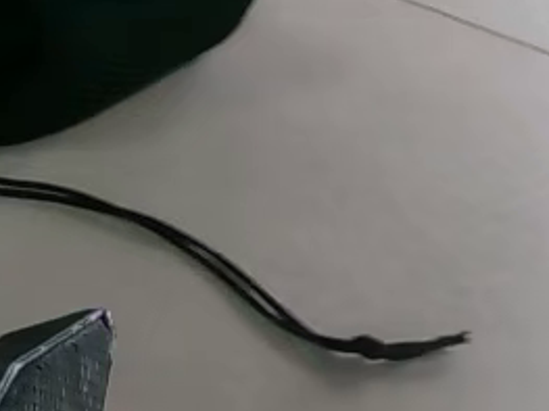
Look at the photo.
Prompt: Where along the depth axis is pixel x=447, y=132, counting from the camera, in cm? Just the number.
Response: 29

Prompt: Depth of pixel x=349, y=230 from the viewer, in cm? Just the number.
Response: 24

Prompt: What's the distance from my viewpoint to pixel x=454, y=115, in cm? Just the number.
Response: 30

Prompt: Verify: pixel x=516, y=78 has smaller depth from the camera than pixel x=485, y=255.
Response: No.

